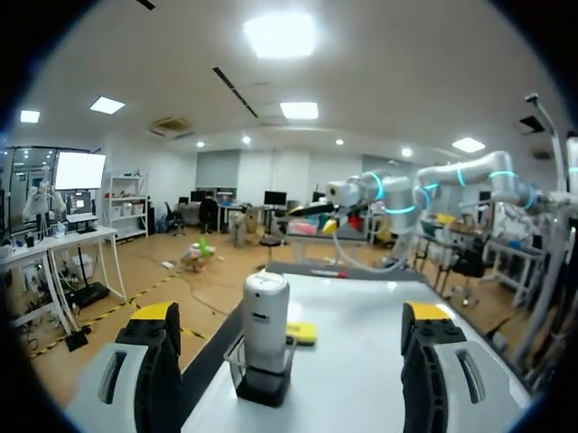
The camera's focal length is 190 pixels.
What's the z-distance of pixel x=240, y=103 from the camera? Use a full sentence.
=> Relative to the camera, pixel x=240, y=103 sits at a depth of 263cm.
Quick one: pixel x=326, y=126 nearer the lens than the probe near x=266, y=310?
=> no
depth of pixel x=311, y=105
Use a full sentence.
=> Pixel x=311, y=105 sits 272cm from the camera.
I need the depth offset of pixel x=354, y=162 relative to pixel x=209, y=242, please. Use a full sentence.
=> Pixel x=354, y=162 is farther from the camera than pixel x=209, y=242 by 70cm.
